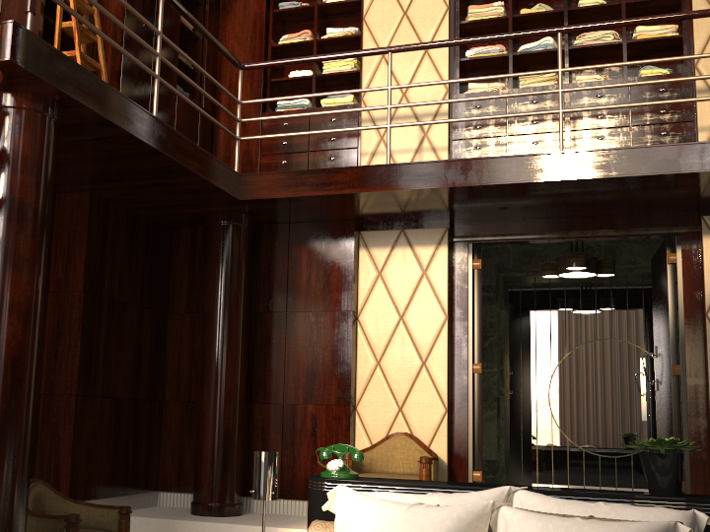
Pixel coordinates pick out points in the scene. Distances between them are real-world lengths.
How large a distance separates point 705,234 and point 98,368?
3691 mm

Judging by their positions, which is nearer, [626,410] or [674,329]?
[674,329]

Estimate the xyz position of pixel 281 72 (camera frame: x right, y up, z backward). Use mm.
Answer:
(-560, 1470, -6636)

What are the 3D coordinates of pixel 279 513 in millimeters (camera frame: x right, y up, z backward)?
(-489, -1606, -5622)

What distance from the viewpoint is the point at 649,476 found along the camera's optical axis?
10.3 ft

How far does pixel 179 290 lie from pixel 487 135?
2345 mm

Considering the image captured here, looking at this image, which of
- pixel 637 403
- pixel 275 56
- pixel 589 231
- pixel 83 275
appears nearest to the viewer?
pixel 83 275

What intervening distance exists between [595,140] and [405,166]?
4.40ft

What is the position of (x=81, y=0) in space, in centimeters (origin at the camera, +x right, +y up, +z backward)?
(-154, 149, -485)

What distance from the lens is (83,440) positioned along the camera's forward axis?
502 cm

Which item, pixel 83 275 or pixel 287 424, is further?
pixel 287 424

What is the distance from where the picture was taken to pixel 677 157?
184 inches

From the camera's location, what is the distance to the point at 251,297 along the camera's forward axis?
19.4 ft

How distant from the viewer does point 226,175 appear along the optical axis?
5.16 meters

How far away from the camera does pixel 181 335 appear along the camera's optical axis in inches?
236

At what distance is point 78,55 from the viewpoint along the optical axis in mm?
4648

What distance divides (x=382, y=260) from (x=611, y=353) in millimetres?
2424

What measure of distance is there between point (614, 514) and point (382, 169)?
108 inches

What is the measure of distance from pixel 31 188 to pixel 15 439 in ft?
3.37

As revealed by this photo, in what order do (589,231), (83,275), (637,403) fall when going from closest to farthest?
(83,275) < (589,231) < (637,403)

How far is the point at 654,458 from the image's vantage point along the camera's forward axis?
3.13m

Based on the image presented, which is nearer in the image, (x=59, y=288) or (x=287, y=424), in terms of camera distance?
(x=59, y=288)

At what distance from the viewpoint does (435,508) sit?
2.61 metres
